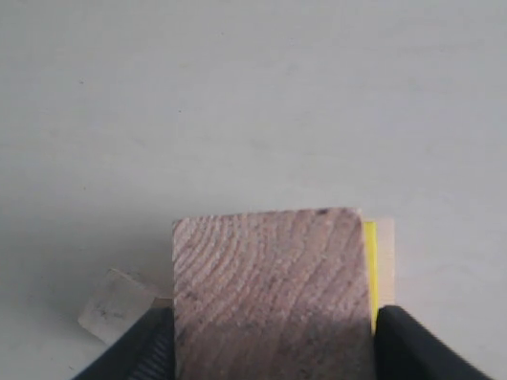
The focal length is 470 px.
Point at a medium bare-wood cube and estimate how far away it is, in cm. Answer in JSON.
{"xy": [274, 340], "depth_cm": 9.8}
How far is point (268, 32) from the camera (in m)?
0.356
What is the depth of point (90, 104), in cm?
37.6
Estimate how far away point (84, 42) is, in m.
0.389
